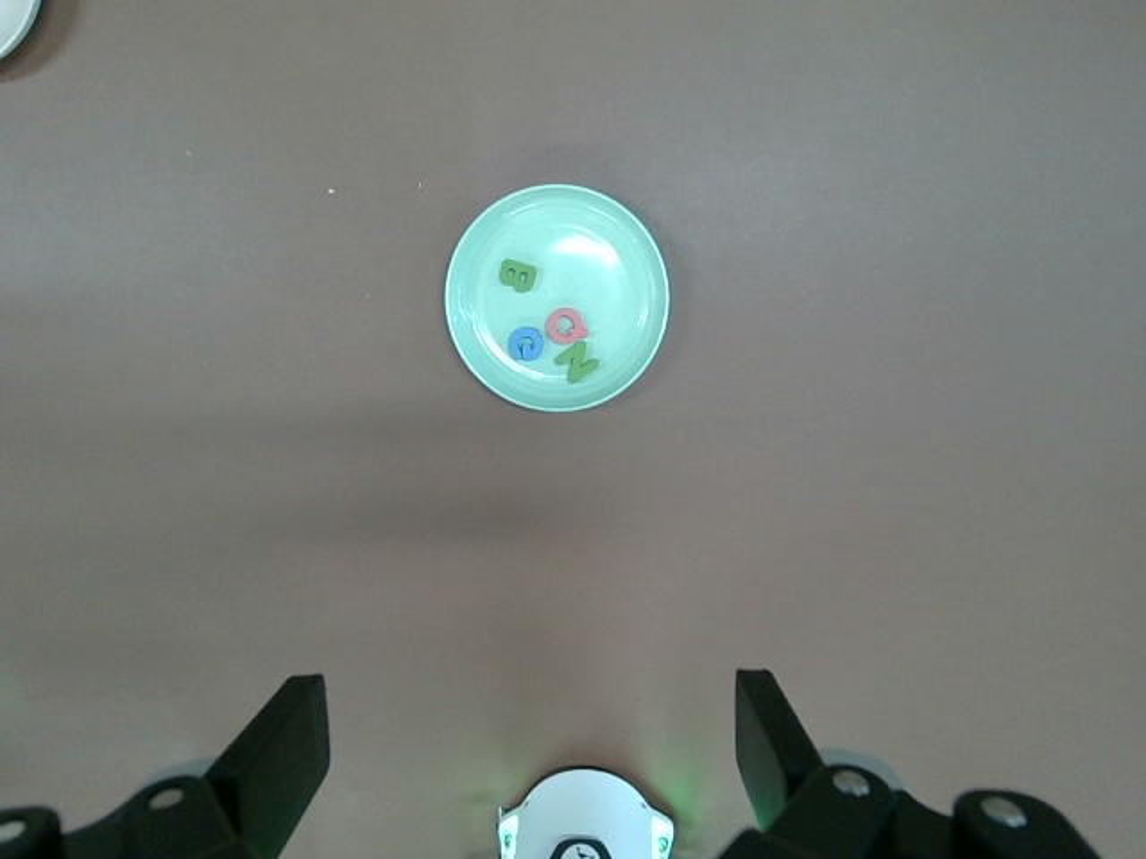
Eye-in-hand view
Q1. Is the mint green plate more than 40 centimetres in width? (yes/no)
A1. no

